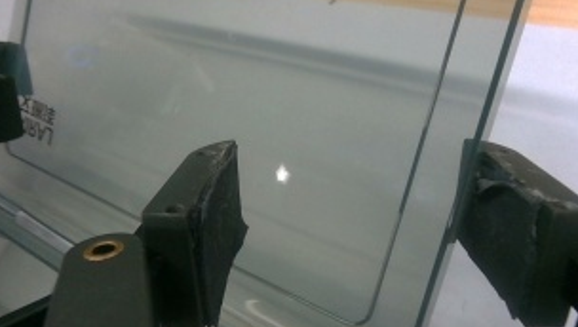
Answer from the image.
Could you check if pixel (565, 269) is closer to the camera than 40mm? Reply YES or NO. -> NO.
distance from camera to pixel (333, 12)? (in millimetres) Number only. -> 193
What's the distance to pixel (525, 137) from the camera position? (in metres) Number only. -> 0.136
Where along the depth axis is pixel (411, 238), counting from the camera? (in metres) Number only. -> 0.136
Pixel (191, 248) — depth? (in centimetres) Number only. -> 7.2
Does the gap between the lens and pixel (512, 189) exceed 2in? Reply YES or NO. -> YES.
